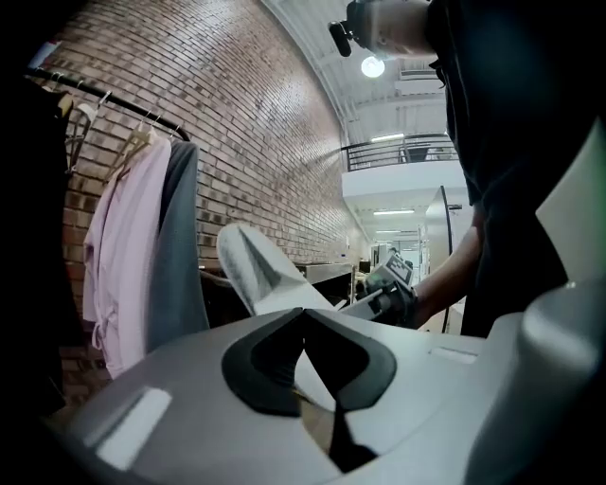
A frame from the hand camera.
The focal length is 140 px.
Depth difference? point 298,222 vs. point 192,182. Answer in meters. 1.21 m
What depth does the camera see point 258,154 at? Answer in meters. 0.94 m
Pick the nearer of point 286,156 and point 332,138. point 286,156
